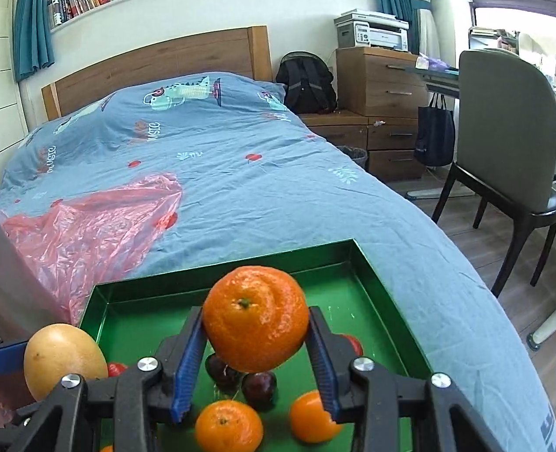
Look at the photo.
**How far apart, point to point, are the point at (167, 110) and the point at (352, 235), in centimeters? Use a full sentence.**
The point at (167, 110) and the point at (352, 235) sit about 106.0 centimeters from each other.

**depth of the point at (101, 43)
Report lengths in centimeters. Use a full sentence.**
The point at (101, 43) lies at roughly 117.6 centimeters from the camera.

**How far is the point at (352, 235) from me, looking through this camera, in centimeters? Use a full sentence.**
Measured from the camera, the point at (352, 235) is 34.1 centimeters away.

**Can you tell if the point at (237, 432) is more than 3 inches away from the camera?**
Yes.

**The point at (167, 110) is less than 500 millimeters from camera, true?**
No.

